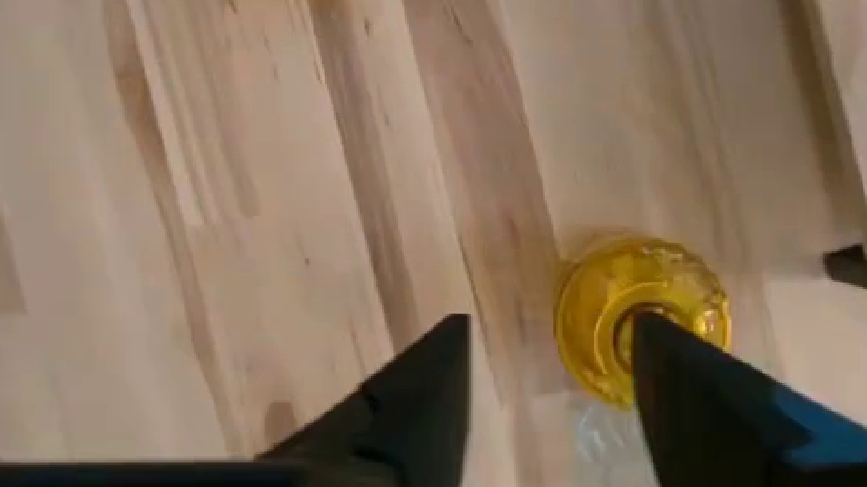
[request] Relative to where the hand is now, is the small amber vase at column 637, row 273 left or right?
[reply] right
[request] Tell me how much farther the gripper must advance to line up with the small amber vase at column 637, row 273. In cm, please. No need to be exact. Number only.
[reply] 7
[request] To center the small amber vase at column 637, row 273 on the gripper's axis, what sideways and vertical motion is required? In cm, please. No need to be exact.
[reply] right by 3; down by 2
